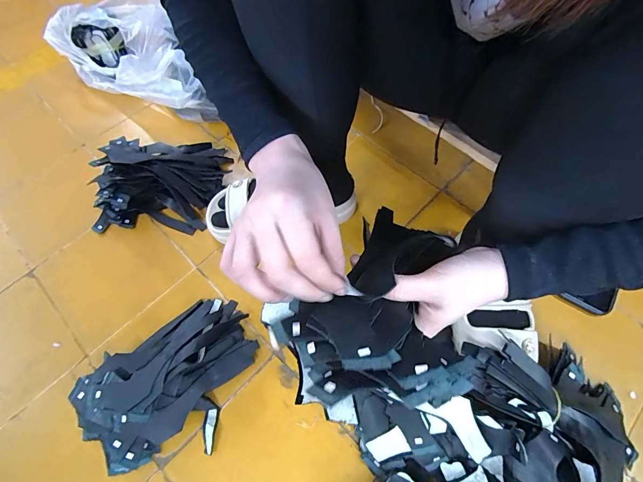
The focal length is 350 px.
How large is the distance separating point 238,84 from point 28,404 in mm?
530

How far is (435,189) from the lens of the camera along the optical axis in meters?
0.625

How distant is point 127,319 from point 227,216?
22.4cm

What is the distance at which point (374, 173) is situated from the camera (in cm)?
64.3

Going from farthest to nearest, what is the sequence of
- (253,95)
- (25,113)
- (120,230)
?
(25,113) > (120,230) > (253,95)

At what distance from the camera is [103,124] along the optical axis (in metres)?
0.738

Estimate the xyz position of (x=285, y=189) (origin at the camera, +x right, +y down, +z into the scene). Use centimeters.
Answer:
(-2.4, -3.4, 23.3)

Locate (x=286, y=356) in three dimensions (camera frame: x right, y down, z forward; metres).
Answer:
(-0.050, 0.165, 0.497)

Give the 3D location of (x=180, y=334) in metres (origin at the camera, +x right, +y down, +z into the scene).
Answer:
(-0.200, 0.132, 0.492)

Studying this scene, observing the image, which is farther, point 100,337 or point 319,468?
point 100,337

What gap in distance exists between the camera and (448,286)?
26.1 centimetres

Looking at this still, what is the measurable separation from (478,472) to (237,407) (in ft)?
0.989

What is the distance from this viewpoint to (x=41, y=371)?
0.500m

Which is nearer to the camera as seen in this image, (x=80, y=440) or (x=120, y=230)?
(x=80, y=440)

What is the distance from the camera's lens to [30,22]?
3.173 ft

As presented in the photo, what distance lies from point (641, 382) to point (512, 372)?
22.8cm

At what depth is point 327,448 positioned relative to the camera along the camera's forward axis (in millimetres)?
446

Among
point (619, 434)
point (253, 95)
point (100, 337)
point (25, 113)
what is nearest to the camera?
point (253, 95)

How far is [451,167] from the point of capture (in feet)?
2.122

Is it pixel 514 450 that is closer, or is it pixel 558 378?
pixel 514 450

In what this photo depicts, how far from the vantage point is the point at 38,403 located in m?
0.485

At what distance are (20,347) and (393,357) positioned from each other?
23.06 inches

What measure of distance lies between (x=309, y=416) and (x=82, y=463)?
30.1 cm
